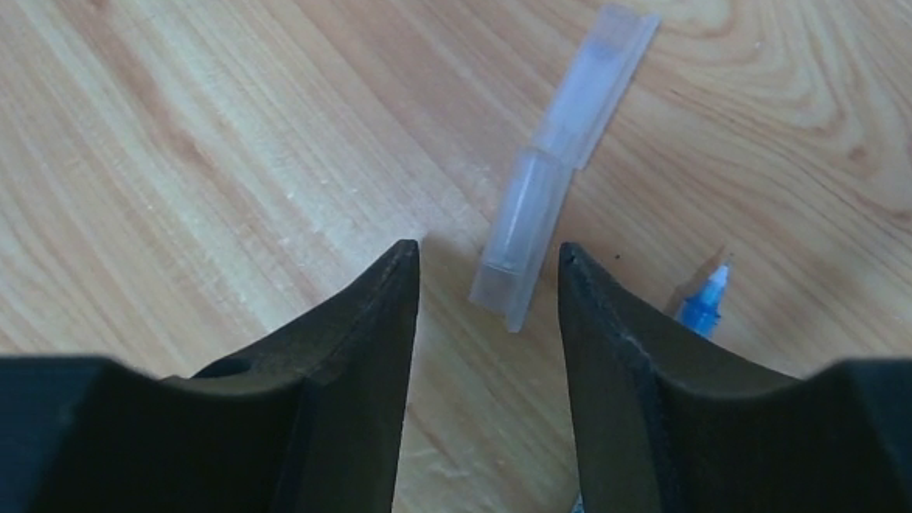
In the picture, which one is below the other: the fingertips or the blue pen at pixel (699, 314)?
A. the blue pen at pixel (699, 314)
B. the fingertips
A. the blue pen at pixel (699, 314)
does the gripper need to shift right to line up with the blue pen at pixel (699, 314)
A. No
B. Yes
B. Yes
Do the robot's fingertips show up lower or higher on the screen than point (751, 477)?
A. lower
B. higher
B. higher
